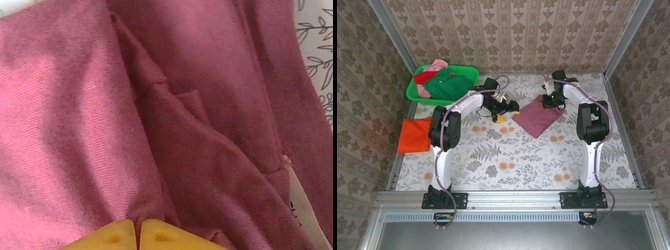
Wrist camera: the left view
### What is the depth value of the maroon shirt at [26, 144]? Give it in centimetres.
Seen from the camera, the maroon shirt at [26, 144] lies at a depth of 9.2 cm.

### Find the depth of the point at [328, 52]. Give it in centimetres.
The range from the camera to the point at [328, 52] is 11.0 cm.

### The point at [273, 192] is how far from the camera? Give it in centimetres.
From the lens, the point at [273, 192] is about 10.7 cm away.

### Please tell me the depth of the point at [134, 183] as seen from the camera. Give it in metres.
The point at [134, 183] has a depth from the camera of 0.092 m.

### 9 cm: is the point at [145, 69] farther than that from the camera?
Yes.

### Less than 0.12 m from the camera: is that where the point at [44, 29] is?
Yes.

